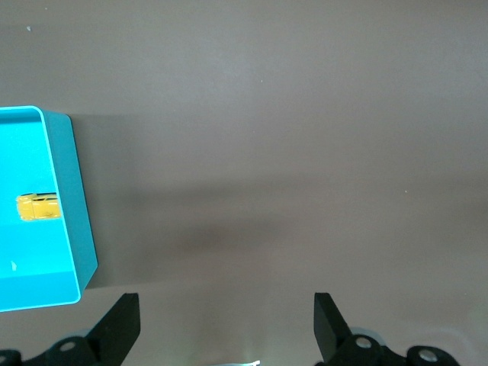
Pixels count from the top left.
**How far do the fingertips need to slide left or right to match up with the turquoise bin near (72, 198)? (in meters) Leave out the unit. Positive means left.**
0.283

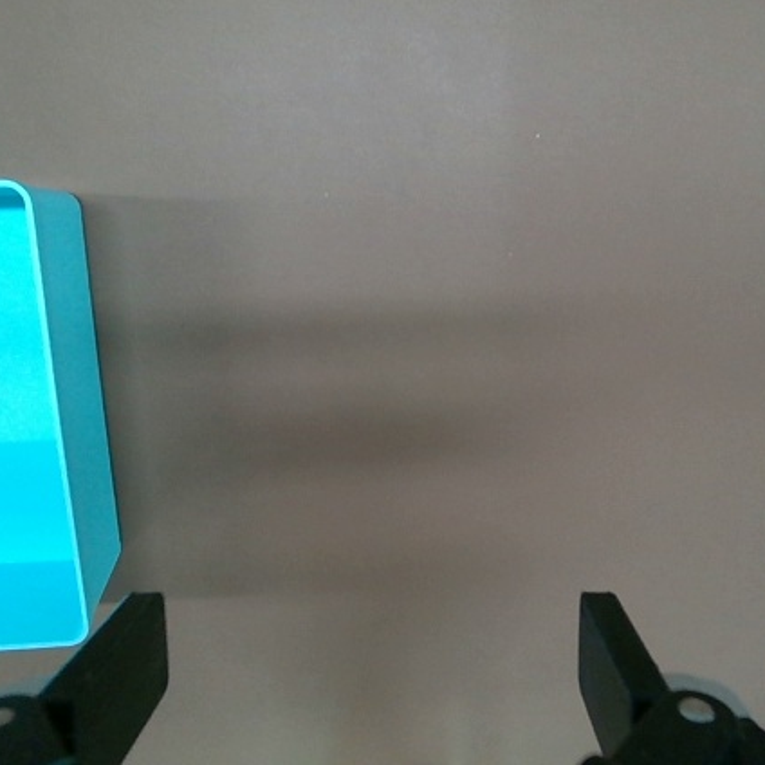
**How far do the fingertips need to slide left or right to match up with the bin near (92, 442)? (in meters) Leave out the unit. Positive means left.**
0.232

